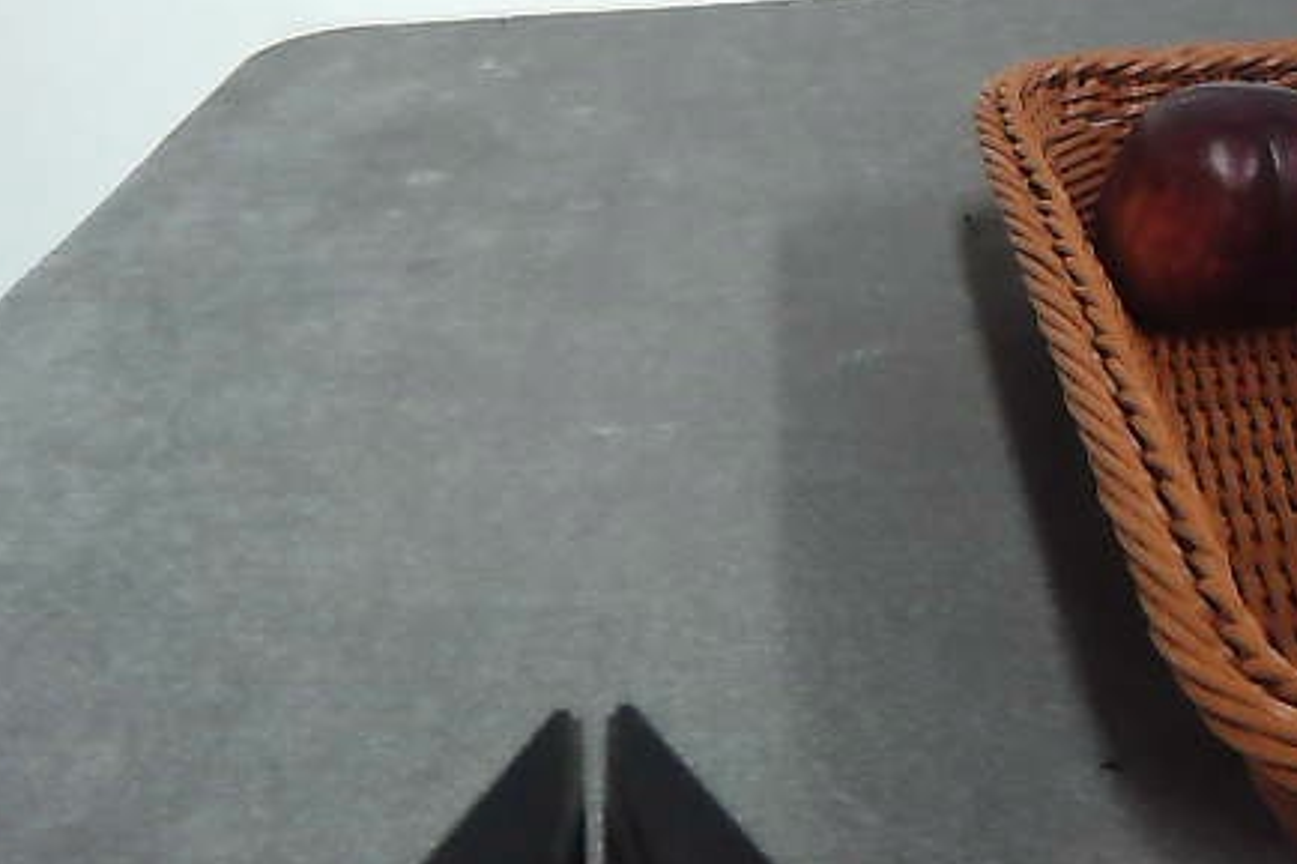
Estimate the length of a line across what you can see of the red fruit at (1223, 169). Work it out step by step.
True size ≈ 6.2 cm
Opposite edges: (1223, 85), (1223, 324)
Apparent size = 324 - 85 = 239 px
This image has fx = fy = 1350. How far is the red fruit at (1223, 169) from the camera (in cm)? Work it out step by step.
Distance = focal length × true size / apparent size = 1350 × 6.2 / 239 = 35.0 cm
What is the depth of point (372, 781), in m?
0.277
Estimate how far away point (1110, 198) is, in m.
0.367
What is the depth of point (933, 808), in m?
0.258
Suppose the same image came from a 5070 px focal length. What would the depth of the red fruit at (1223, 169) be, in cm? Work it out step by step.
Distance = focal length × true size / apparent size = 5070 × 6.2 / 239 = 131.5 cm
